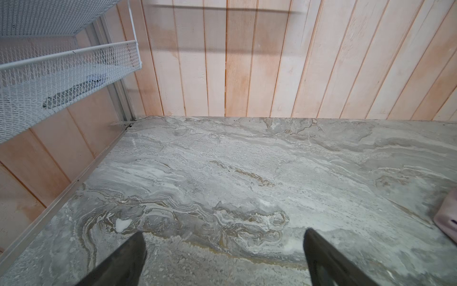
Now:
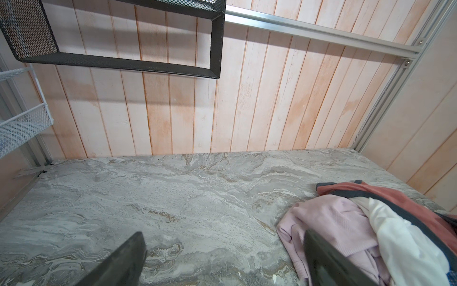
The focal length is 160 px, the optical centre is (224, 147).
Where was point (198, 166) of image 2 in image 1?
[283, 130]
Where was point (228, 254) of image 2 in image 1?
[360, 241]
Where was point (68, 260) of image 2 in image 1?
[160, 207]
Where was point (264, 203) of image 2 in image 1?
[395, 181]
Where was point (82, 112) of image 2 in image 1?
[162, 64]
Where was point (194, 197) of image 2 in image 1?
[287, 162]
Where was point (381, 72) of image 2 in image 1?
out of view
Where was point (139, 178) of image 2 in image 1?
[217, 137]
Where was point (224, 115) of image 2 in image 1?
[318, 67]
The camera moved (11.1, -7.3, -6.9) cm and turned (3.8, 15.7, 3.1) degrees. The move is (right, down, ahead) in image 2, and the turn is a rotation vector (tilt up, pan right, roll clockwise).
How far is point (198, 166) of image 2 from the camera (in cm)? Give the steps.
Same point in image 1: (283, 130)
Lens distortion: small
With the camera's turn undone = (283, 130) rotated by (-3.8, -15.7, -3.1) degrees = (236, 140)
Parallax in x = 236 − 198 = 38 px
Pixels from centre = 236 − 224 = 12 px
Depth = (focal length × move right − pixels from centre × move ahead) ÷ parallax = (160 × 11.1 − 12 × (-6.9)) ÷ 38 = (1776 − (-82.8)) ÷ 38 = 1858.8 ÷ 38 = 48.9 cm
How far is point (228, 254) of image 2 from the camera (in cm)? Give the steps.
Same point in image 1: (360, 241)
Lens distortion: small, but non-square pixels can throw off triangulation
Estimated depth ≈ 30.6 cm
